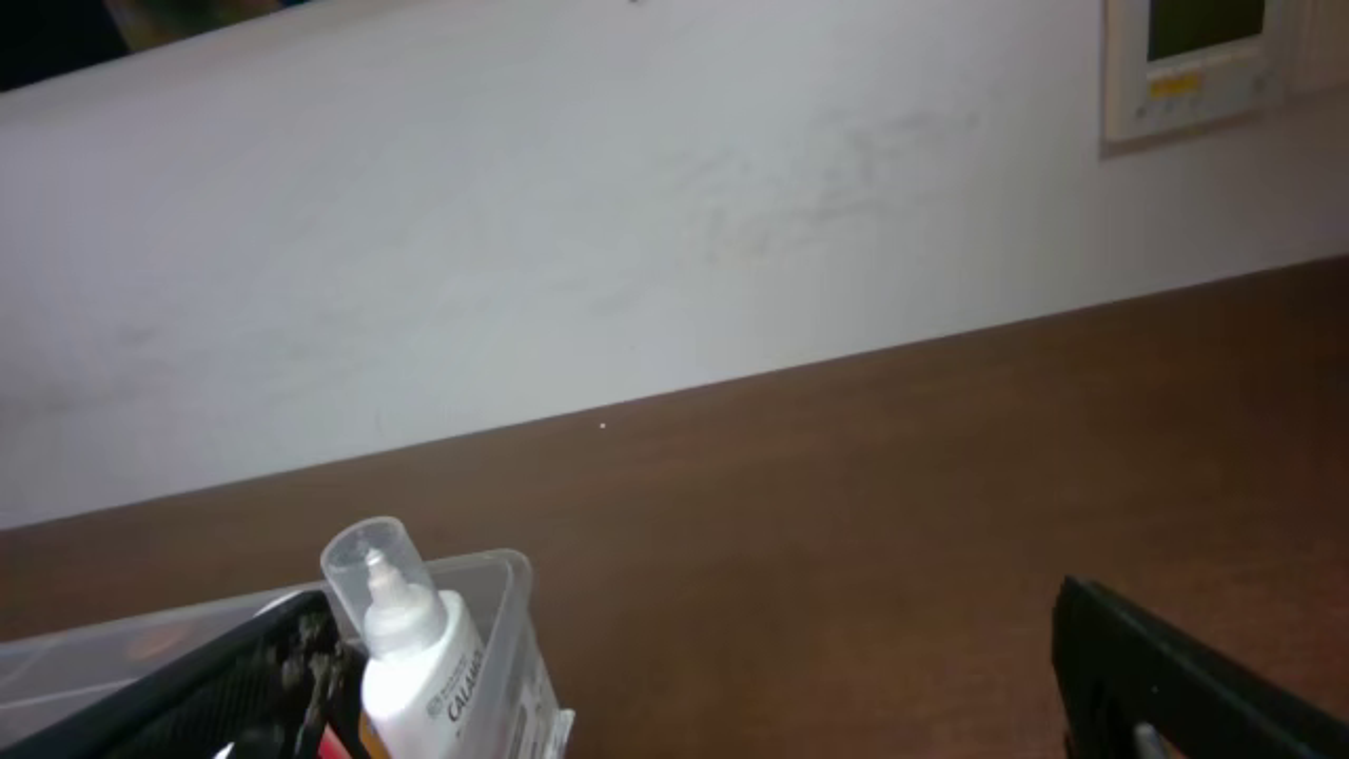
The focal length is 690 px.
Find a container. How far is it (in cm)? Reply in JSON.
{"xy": [64, 667], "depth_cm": 33.6}
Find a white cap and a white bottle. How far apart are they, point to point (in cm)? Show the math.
White cap: at (376, 576), depth ~ 24.3 cm
White bottle: at (418, 633), depth ~ 24.8 cm
Offset in the image plane ~ 2.6 cm
Depth offset = 24.8 - 24.3 = 0.5 cm
Straight-line distance = sqrt(offset in the image plane**2 + depth offset**2) = sqrt(2.6**2 + 0.5**2) = 2.6 cm
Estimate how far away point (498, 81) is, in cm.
56.0
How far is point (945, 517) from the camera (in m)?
0.404
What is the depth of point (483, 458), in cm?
62.0
